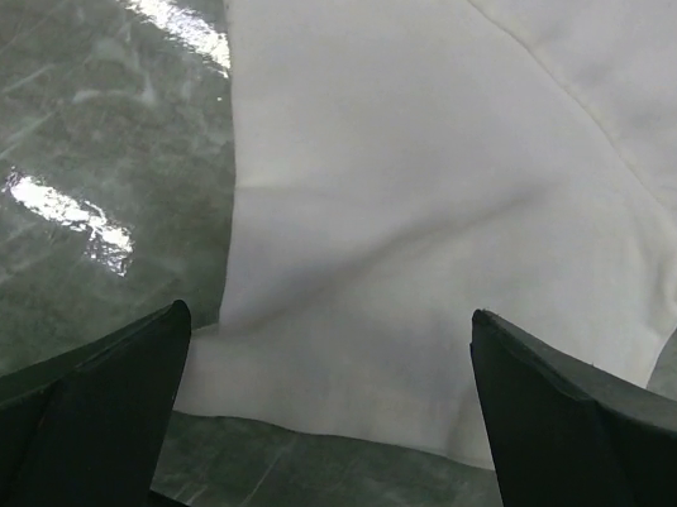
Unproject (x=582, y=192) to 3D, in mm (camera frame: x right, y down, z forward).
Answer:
(94, -23, 189)

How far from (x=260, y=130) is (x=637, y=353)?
17.7 cm

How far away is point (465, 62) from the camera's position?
6.83 inches

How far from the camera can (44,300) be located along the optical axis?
160 mm

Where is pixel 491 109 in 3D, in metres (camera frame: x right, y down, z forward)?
(0.055, -0.052, 0.178)

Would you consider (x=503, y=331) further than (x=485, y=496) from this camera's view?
No

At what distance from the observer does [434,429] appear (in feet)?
0.63

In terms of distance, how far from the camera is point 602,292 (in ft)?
0.64

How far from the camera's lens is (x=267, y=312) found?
17.3 cm

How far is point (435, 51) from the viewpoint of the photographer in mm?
171

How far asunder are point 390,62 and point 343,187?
4.5cm

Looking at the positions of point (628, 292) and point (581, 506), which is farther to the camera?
point (628, 292)

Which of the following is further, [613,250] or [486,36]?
[613,250]

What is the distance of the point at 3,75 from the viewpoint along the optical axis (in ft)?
0.49

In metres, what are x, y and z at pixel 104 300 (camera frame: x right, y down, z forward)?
(-0.077, 0.015, 0.163)

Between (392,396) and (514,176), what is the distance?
9.4 centimetres

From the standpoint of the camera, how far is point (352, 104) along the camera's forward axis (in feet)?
0.55

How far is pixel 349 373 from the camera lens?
0.18 meters

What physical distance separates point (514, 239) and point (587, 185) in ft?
0.12

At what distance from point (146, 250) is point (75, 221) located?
0.02 metres

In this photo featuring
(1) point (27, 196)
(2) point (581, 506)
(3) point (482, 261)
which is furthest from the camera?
(3) point (482, 261)

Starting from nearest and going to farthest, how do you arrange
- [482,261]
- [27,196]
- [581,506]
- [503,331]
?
[581,506] < [503,331] < [27,196] < [482,261]

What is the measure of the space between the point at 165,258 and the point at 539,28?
15.5 cm
